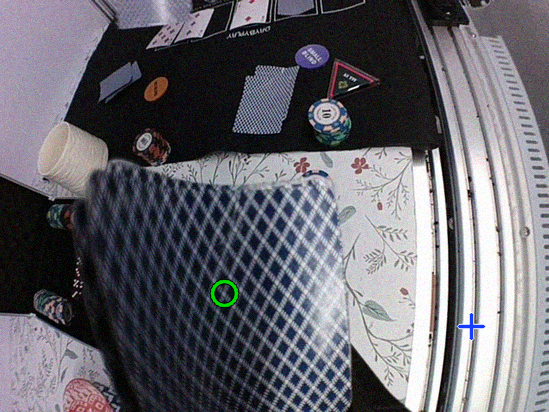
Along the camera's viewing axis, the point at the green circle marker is 5.2 cm out.
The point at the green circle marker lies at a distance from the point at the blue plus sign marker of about 28.0 cm.
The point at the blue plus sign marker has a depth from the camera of 21.8 cm.
